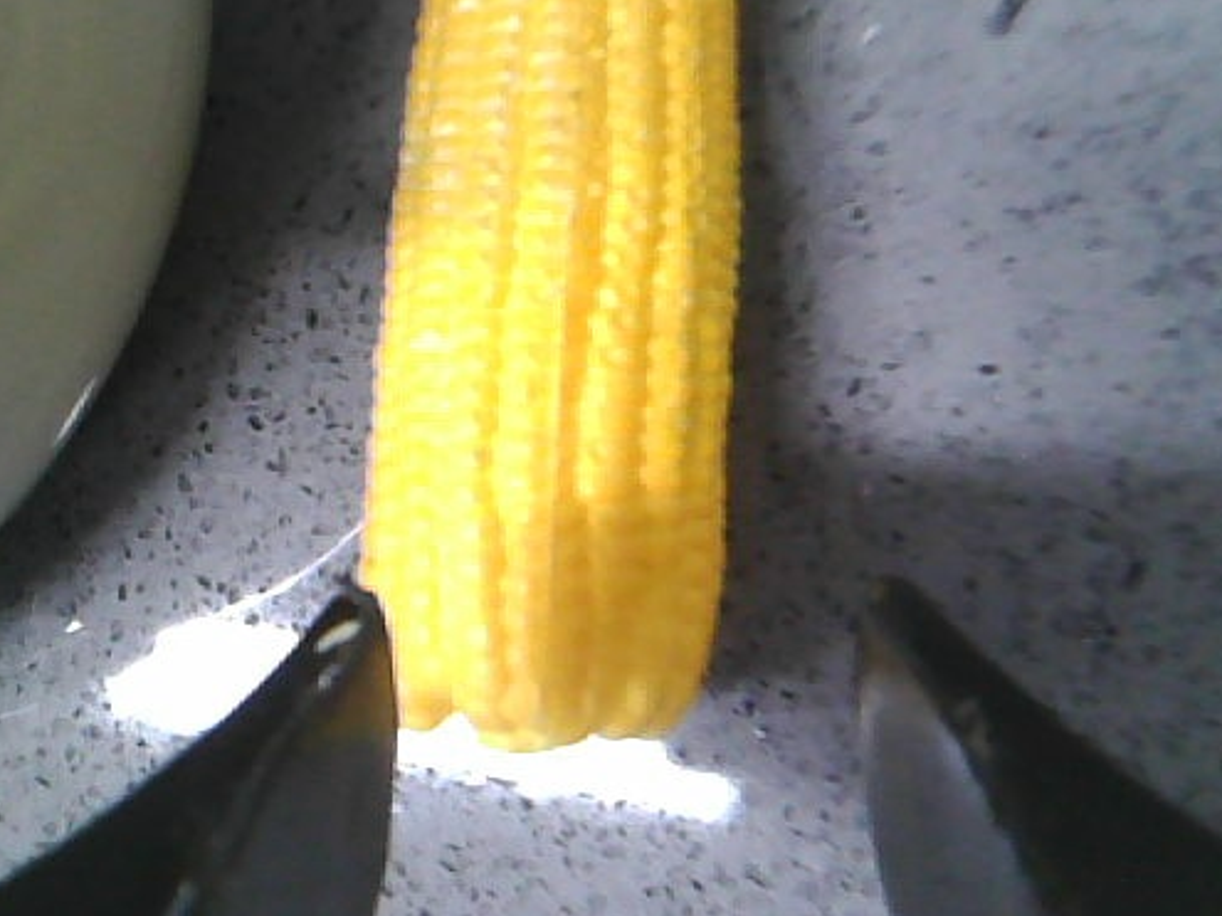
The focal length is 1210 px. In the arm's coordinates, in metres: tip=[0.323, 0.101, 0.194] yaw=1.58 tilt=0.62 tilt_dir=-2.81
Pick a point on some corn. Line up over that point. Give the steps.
Corn: at (554, 378)
Where the gripper would land: (681, 658)
Offset right in the picture: about -0.012 m
Offset up in the picture: about 0.032 m
Picture right, in the arm's axes = (cos(yaw), sin(yaw)) = (cos(1.58), sin(1.58)) = (-0.009, 1.000)
Picture up, in the arm's axes = (-sin(yaw), cos(yaw)) = (-1.000, -0.009)
Move = offset right * picture right + offset up * picture up = -0.012 * (-0.009, 1.000) + 0.032 * (-1.000, -0.009) = (-0.032, -0.012) m
Target = tip + move = (0.323, 0.101) + (-0.032, -0.012) = (0.291, 0.089) m
Length of the move = sqrt((-0.032)^2 + (-0.012)^2) = 0.034 m
Already lined up (within 0.02 m)? 0.034 >= 0.02, so no
